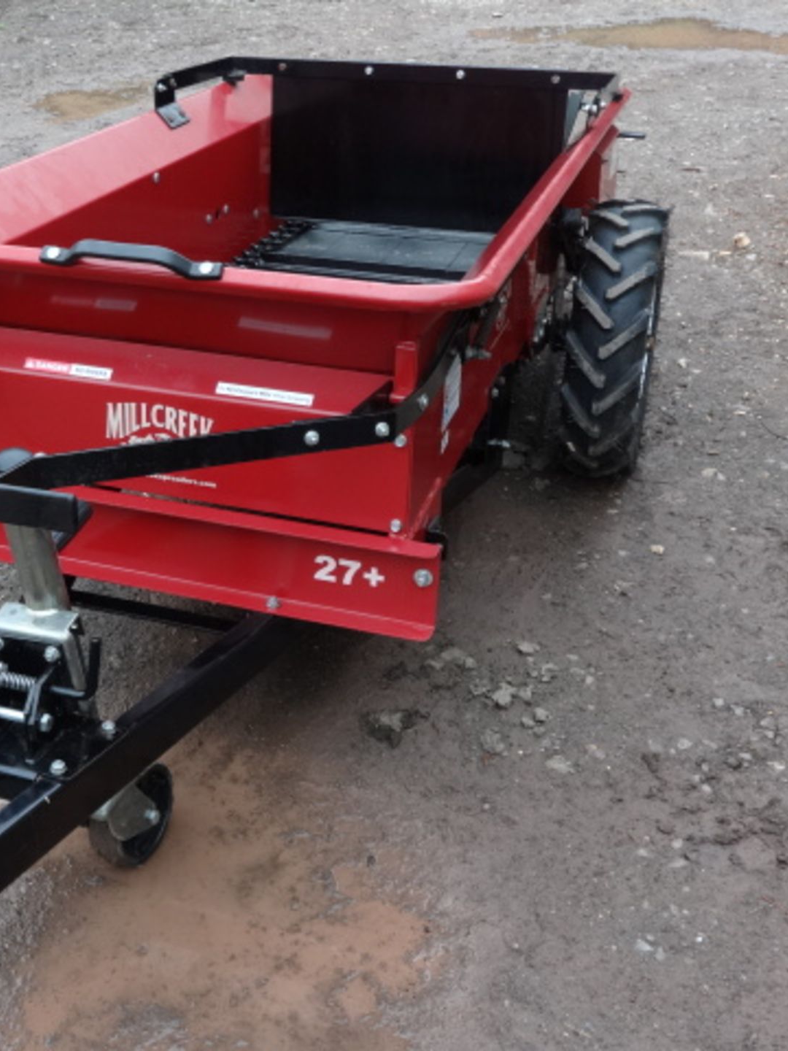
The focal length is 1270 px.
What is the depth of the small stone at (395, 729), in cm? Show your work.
Endpoints: (362, 720), (423, 716)
Physical span ~ 15.4 cm
Span in pixels = sqrt((423 - 362)**2 + (720 - 716)**2) = 61 px
Depth = focal length * physical span / span in pixels = 1270 * 15.4 / 61 = 320.6 cm
